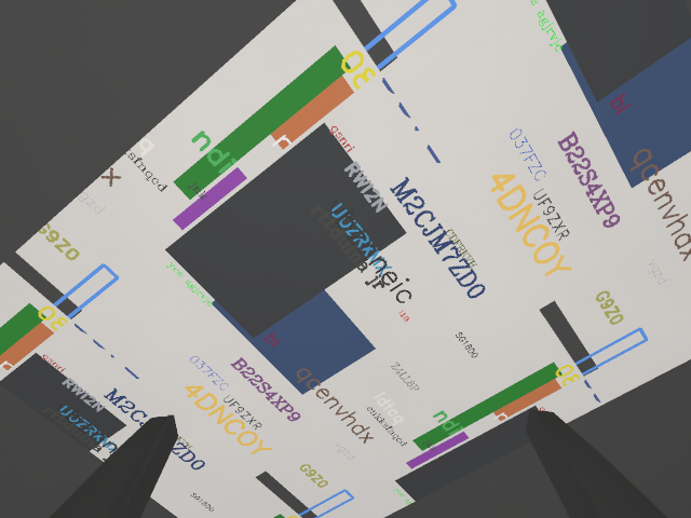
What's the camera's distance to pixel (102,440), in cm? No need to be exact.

21

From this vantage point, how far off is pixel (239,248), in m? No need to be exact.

0.17

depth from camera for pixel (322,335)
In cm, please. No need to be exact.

19

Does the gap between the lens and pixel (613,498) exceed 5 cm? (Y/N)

Y

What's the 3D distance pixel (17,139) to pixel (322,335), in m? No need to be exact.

0.13

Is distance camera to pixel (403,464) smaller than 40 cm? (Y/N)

Y

